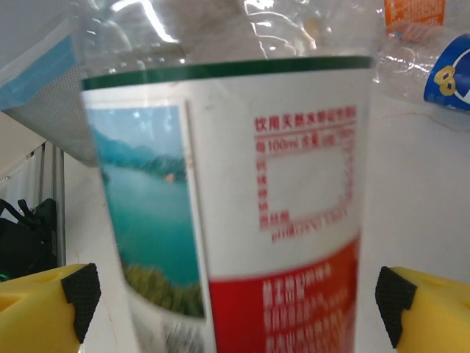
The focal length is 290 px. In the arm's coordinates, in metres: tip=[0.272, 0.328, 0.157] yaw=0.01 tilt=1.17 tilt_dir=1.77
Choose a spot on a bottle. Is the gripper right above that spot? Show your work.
Bottle: pixel (423, 59)
Where the gripper would land: (321, 343)
Offset right in the picture: about 0.127 m
Offset up in the picture: about 0.191 m
Picture right, in the arm's axes = (cos(yaw), sin(yaw)) = (cos(0.01), sin(0.01)) = (1.000, 0.010)
Picture up, in the arm's axes = (-sin(yaw), cos(yaw)) = (-0.010, 1.000)
Move = offset right * picture right + offset up * picture up = 0.127 * (1.000, 0.010) + 0.191 * (-0.010, 1.000) = (0.125, 0.192) m
Goal = tip + move = (0.272, 0.328) + (0.125, 0.192) = (0.397, 0.520) m
Length of the move = sqrt(0.125^2 + 0.192^2) = 0.229 m
Lined up (within 0.02 m)? 0.229 >= 0.02, so no
